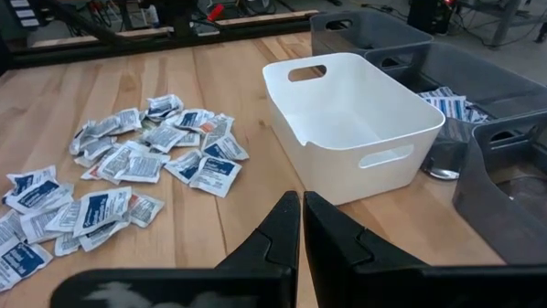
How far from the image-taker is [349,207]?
299 millimetres

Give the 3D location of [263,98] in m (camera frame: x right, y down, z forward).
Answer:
(-0.015, -0.090, 0.485)

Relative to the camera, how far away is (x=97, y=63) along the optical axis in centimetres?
63.3

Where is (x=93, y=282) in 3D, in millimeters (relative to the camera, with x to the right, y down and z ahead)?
(-20, 15, 34)

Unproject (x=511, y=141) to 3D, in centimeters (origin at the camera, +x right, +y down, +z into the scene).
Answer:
(24.0, -1.3, 29.3)

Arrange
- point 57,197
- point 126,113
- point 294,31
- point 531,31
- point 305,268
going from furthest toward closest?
point 531,31, point 294,31, point 126,113, point 57,197, point 305,268

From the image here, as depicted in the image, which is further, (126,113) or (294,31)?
(294,31)

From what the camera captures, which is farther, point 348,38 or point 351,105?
point 348,38

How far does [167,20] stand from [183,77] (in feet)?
0.672

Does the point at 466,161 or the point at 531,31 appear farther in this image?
the point at 531,31

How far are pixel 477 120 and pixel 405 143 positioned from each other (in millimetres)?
178

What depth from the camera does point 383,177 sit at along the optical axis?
0.288 meters

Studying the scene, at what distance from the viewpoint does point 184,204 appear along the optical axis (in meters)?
0.313

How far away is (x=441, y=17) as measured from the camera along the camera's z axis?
3.020 meters

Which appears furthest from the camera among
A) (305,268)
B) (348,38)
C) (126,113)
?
(348,38)

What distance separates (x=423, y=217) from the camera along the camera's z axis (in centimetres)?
28.5

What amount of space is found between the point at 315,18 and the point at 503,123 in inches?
15.48

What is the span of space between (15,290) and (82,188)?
115 millimetres

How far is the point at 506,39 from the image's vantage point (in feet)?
9.467

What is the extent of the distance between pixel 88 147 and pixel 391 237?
37.3cm

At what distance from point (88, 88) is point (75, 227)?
0.352 meters

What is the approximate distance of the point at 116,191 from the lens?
0.309m

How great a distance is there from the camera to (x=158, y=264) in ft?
0.848
